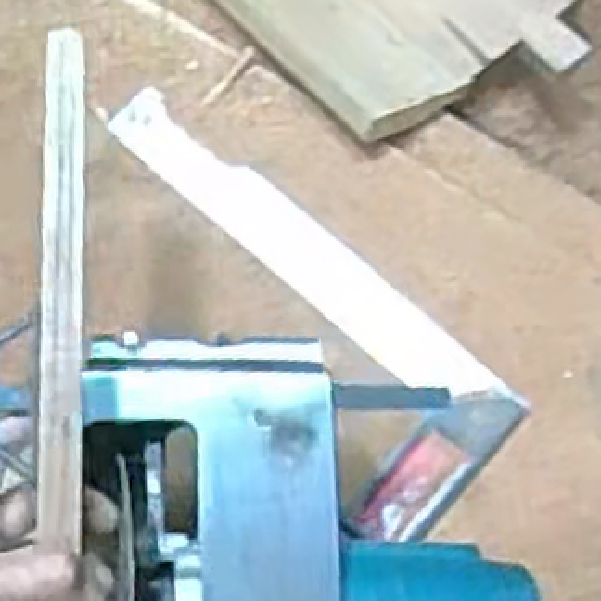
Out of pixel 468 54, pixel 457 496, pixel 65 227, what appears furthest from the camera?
pixel 468 54

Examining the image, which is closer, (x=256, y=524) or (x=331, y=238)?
(x=256, y=524)

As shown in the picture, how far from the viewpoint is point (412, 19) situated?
2.730 ft

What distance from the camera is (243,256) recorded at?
0.755 metres

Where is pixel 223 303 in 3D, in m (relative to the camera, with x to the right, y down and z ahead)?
(-0.046, 0.001, 0.746)

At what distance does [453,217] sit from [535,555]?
0.672 ft

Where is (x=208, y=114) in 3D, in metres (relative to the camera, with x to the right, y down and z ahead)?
(-0.058, -0.119, 0.786)

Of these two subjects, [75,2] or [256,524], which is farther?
[75,2]

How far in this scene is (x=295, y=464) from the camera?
0.583 meters

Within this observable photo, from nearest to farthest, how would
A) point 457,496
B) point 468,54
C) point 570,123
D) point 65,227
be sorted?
point 65,227 → point 457,496 → point 468,54 → point 570,123

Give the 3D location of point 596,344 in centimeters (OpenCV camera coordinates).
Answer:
(17.6, 2.5, 76.7)

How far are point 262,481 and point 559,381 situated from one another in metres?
0.250

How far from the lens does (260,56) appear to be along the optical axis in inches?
31.14

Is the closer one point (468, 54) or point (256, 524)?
point (256, 524)

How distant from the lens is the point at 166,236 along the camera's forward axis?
75.6 cm

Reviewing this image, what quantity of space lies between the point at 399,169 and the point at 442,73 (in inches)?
3.10

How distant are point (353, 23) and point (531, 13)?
4.87 inches

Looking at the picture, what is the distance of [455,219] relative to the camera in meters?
0.783

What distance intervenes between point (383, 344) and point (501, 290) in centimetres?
8.0

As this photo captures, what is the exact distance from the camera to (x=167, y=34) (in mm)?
792

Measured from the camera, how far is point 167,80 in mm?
786

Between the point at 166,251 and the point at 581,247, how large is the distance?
0.257m

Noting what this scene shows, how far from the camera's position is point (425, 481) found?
29.06 inches
